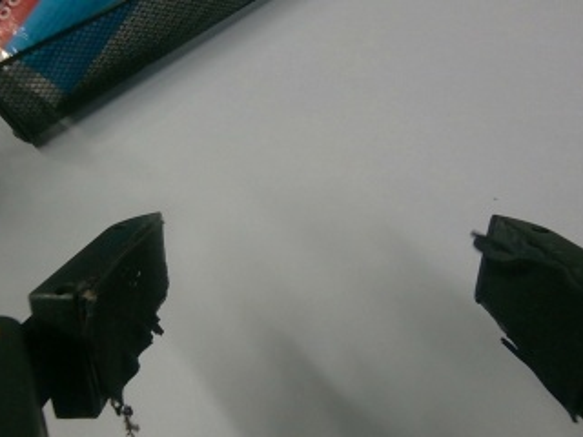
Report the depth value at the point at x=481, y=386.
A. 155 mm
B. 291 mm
A.
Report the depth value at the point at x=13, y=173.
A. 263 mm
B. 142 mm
A.
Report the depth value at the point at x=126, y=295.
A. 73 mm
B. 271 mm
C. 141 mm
A.
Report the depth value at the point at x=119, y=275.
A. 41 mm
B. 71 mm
B.
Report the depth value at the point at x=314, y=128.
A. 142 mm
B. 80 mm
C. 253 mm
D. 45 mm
C.
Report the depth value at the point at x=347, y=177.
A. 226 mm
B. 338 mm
A.
